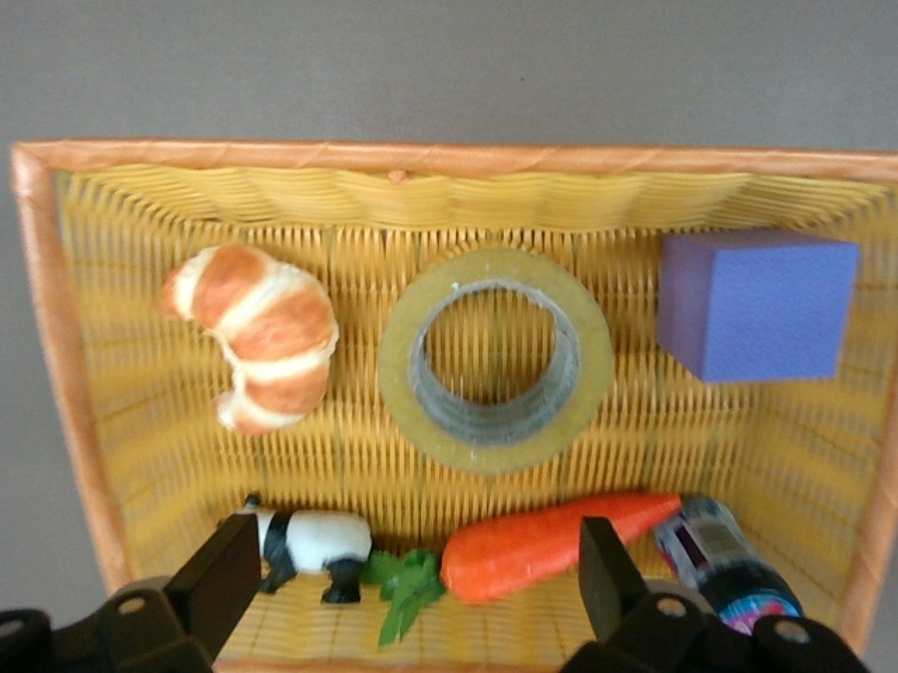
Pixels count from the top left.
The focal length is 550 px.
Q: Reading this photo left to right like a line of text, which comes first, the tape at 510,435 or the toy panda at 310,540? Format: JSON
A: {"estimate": "the toy panda"}
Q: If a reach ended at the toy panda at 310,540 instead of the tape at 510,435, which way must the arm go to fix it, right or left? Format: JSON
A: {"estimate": "right"}
